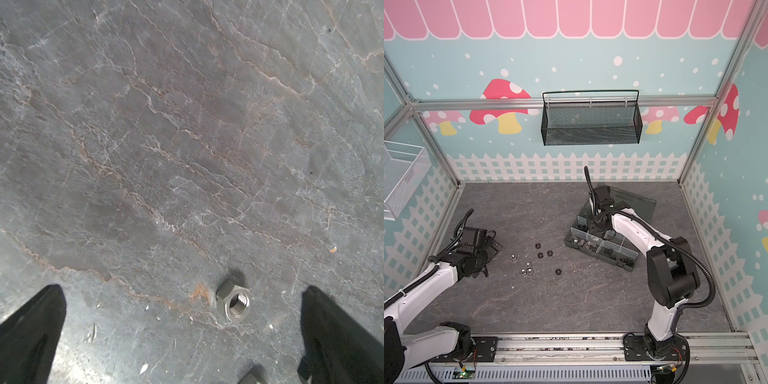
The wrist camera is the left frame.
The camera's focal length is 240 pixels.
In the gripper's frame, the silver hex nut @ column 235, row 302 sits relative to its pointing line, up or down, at 3.3 inches down.
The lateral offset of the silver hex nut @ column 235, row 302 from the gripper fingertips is 1.7 inches right.
